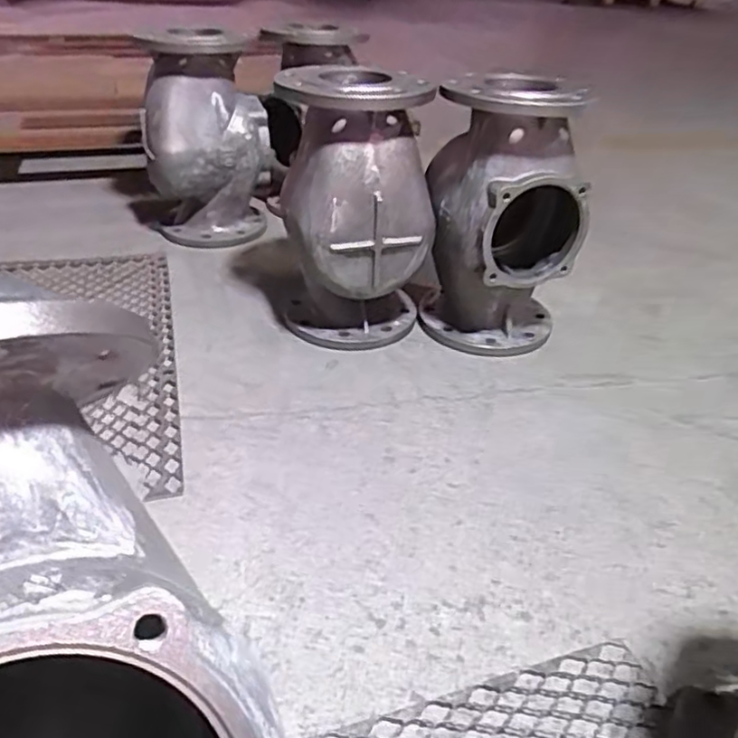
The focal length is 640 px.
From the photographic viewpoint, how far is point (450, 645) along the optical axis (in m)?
0.574

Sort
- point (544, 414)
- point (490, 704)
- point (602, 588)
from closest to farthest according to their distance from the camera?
point (490, 704) → point (602, 588) → point (544, 414)

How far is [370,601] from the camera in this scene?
2.002ft

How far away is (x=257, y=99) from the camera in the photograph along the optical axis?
120.6cm

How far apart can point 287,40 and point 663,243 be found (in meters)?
0.801

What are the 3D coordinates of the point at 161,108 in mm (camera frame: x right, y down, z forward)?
(-360, -452, 1115)

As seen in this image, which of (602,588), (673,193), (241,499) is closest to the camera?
(602,588)

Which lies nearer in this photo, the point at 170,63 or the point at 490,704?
the point at 490,704

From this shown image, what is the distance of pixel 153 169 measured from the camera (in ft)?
3.966

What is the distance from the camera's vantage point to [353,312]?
102.5 cm

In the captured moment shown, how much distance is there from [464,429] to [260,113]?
0.732m

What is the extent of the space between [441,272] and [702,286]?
503mm

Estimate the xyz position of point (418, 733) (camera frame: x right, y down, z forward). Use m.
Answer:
(0.039, 0.288, 0.508)

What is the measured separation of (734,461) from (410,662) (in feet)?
1.589

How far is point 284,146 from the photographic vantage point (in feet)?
4.543

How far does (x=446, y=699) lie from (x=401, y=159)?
0.623 metres

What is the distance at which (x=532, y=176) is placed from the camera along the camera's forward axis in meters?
0.808

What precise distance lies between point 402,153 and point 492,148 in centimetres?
12.1

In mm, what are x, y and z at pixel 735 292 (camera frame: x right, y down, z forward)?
(626, -131, 1098)

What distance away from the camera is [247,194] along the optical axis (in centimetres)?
125.8

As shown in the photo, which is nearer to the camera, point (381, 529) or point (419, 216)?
point (381, 529)

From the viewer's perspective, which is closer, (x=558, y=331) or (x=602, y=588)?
(x=602, y=588)

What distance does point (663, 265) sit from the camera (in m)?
1.204
